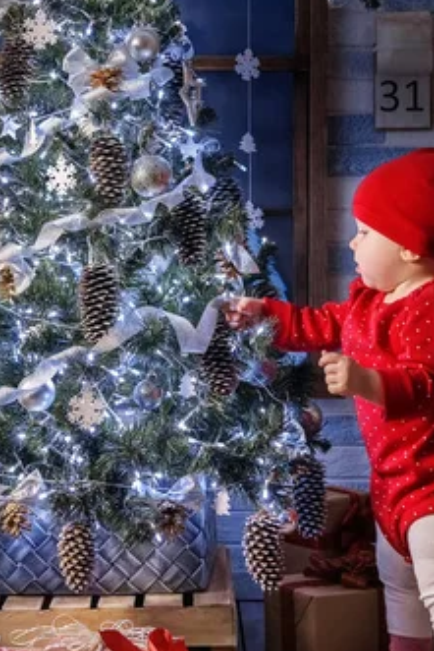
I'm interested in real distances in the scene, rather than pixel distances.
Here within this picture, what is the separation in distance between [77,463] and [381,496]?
2.21ft

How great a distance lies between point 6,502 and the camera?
3138 mm

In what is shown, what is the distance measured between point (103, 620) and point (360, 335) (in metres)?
0.85

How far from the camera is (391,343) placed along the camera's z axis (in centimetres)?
312

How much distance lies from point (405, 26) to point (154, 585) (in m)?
1.81

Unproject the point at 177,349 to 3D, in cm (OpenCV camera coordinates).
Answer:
(-9, 5, 317)

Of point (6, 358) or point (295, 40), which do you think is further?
point (295, 40)

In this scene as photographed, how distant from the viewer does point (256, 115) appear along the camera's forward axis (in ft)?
13.8

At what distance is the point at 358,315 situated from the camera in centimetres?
324

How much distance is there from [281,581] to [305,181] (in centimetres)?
134

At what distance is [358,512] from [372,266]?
81 cm

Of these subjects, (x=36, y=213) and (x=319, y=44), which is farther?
(x=319, y=44)

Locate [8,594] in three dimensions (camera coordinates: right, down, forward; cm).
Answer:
(-48, 62, 330)

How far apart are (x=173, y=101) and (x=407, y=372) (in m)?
0.85

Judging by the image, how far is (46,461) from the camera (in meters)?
3.18

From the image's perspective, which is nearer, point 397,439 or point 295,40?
point 397,439

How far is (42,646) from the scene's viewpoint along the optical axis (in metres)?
3.11

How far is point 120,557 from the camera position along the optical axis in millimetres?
3296

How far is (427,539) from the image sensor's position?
3039 mm

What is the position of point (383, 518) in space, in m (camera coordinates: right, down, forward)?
(0.37, 0.42, 3.17)

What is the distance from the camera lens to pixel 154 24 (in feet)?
10.7
